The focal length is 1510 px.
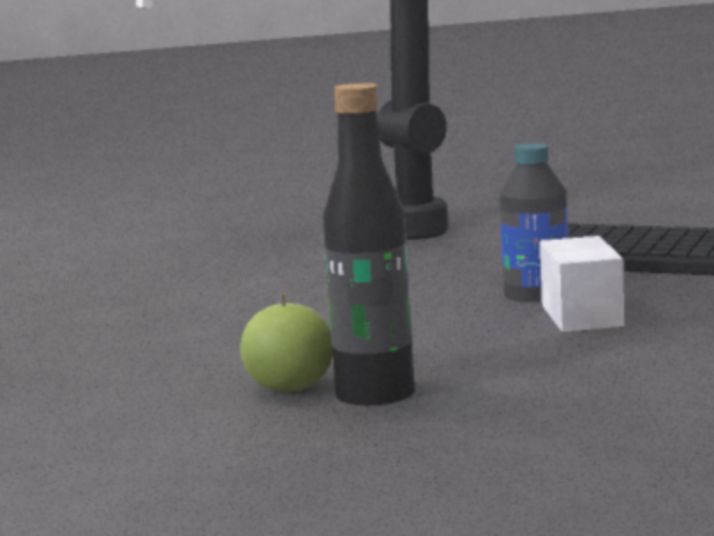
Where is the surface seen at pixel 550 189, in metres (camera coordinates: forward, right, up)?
(1.326, 0.171, 0.069)

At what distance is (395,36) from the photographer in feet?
5.167

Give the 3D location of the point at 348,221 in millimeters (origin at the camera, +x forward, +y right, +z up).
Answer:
(1079, -6, 33)

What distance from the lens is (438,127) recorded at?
1.594 m

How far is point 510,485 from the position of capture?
3.117 feet

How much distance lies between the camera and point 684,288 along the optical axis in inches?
53.44

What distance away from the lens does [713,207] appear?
1.666 metres

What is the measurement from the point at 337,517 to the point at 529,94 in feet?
5.791

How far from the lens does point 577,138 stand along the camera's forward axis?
2146 millimetres

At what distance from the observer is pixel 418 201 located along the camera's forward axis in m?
1.609

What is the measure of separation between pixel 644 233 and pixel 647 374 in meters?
0.384

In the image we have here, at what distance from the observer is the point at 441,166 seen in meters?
2.002

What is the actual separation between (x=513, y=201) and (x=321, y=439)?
0.367m

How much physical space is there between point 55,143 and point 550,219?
4.116 feet

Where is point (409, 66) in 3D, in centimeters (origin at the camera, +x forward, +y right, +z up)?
(157.5, 5.5, 21.1)

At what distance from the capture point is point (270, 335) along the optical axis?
112.4 centimetres
